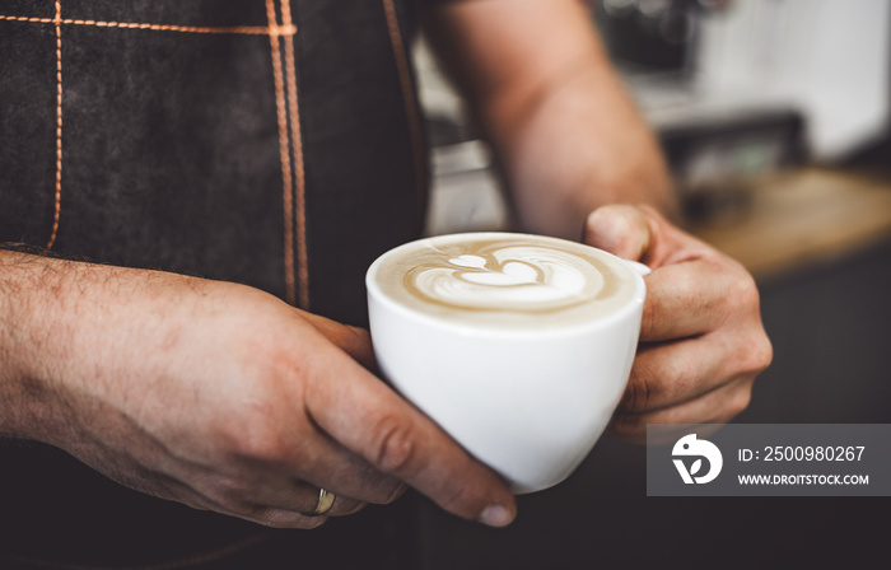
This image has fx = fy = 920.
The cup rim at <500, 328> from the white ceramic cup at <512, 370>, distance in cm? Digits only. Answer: 1.5
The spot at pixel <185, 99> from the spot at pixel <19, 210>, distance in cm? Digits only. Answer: 9.1
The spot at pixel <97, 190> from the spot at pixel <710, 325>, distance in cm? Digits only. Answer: 28.7
